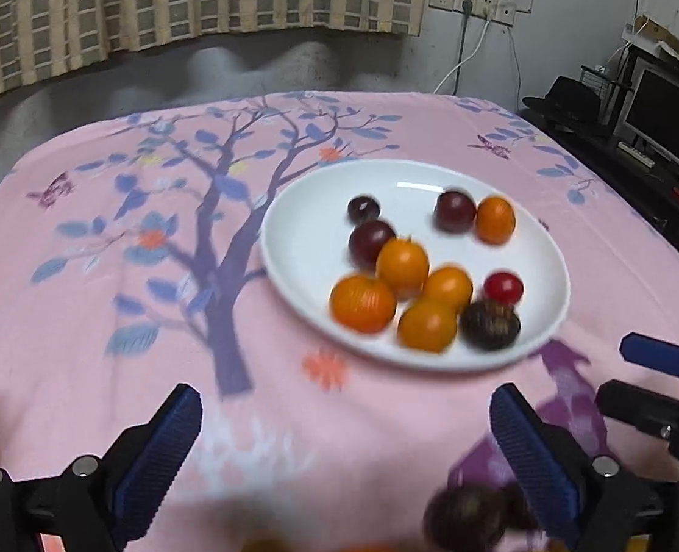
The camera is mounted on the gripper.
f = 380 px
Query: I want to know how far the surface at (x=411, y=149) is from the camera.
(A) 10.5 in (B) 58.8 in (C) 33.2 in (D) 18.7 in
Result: D
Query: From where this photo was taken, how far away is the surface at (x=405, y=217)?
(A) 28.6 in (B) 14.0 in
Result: B
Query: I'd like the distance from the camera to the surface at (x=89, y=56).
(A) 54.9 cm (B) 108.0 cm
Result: A
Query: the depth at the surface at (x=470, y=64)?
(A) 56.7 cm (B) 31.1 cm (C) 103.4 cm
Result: C
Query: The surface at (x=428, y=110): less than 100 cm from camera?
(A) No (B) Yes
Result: B
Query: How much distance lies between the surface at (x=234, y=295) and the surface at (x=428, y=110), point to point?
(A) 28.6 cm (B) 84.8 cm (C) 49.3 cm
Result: C
